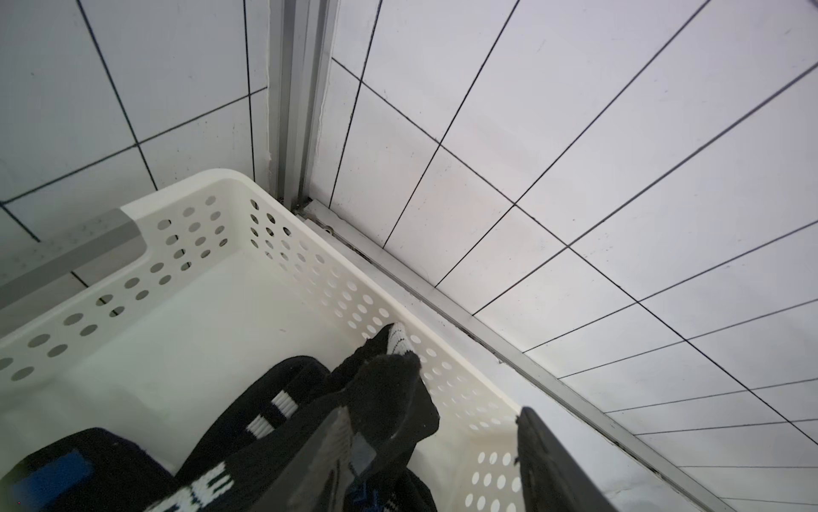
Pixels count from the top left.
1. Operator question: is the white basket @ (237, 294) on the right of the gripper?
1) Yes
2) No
2
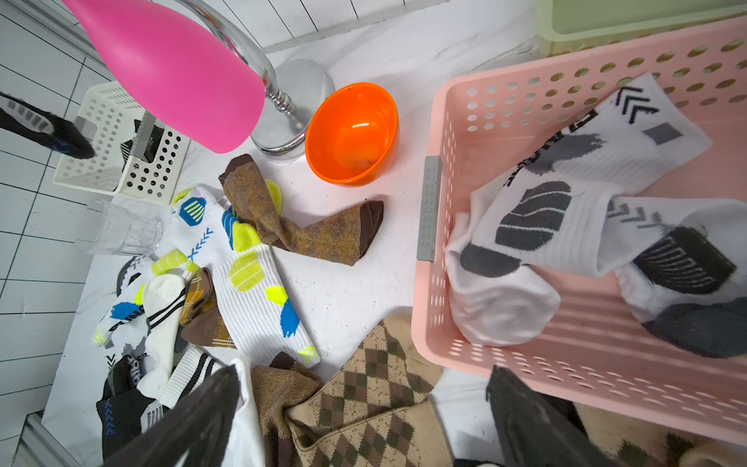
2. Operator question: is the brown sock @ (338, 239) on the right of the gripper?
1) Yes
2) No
2
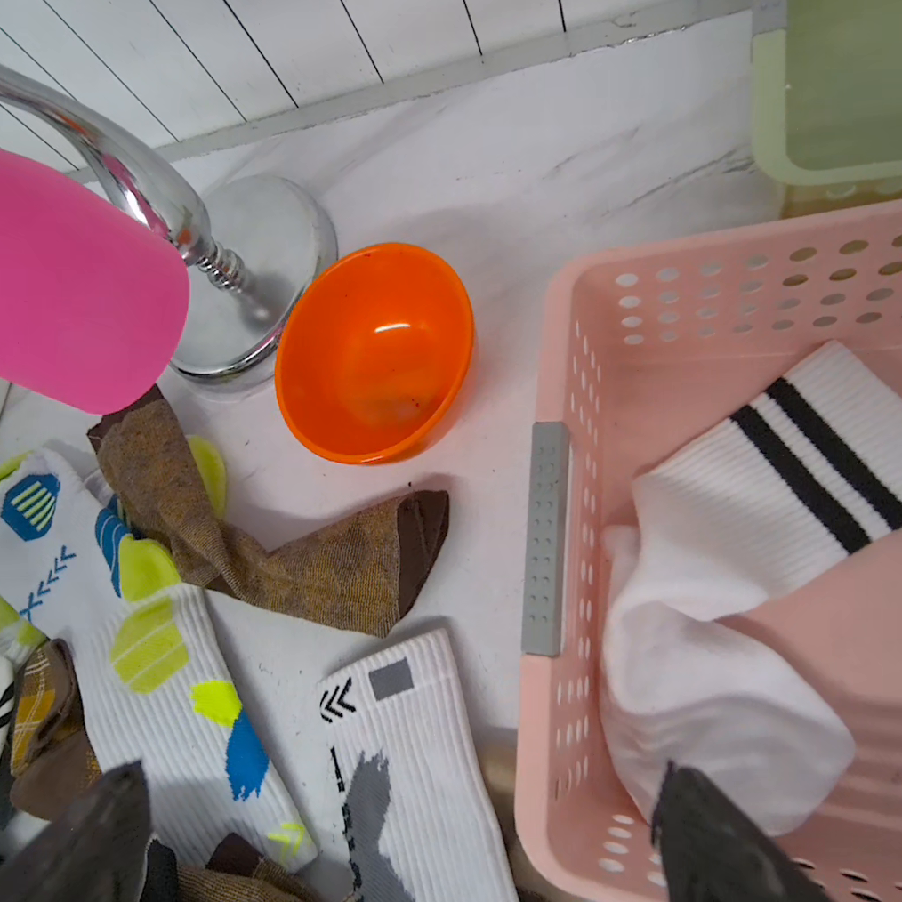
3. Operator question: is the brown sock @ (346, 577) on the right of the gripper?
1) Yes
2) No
2
